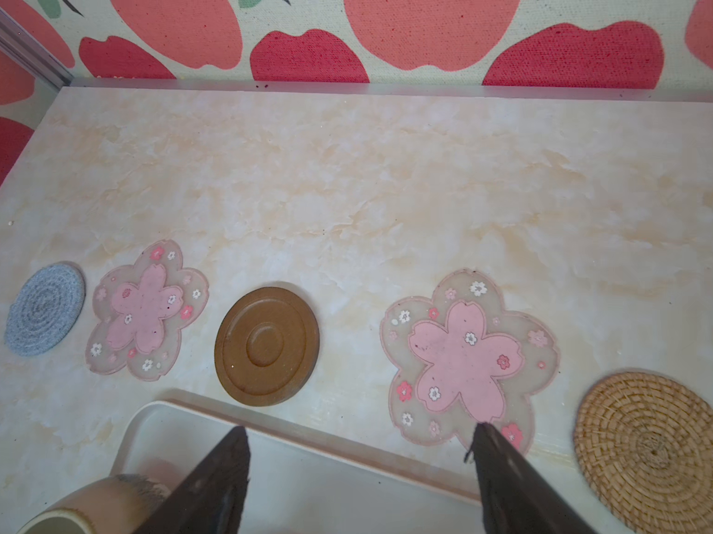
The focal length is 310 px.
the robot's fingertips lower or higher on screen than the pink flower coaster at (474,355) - lower
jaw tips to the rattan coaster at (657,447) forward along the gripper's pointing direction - 0.086 m
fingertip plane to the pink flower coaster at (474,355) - 0.153 m
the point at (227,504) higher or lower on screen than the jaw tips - lower
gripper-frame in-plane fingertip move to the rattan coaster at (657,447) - 0.224 m to the right / 0.132 m down
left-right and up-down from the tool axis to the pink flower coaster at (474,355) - 0.106 m to the right / 0.106 m down
